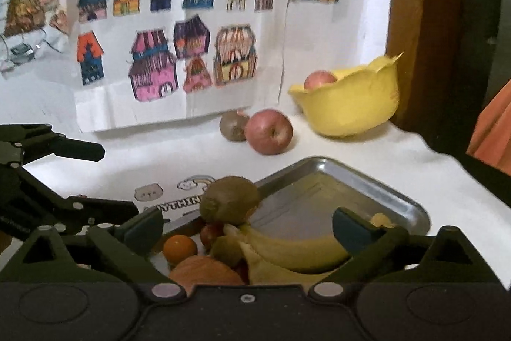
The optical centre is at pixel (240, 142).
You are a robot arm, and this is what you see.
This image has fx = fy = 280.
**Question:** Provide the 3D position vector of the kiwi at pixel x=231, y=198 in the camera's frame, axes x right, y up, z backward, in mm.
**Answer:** -15, -52, -260

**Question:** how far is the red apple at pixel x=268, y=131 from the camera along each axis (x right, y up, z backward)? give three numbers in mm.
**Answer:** 31, 18, -405

